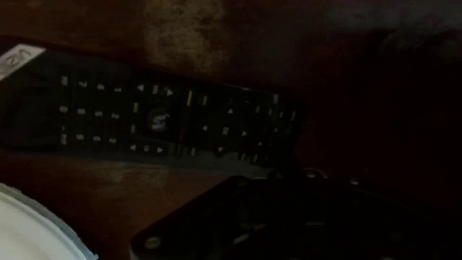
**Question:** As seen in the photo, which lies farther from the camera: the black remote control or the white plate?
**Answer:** The white plate is farther.

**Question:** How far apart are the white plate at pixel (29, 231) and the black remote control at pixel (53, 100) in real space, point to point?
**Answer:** roughly 8.9 cm

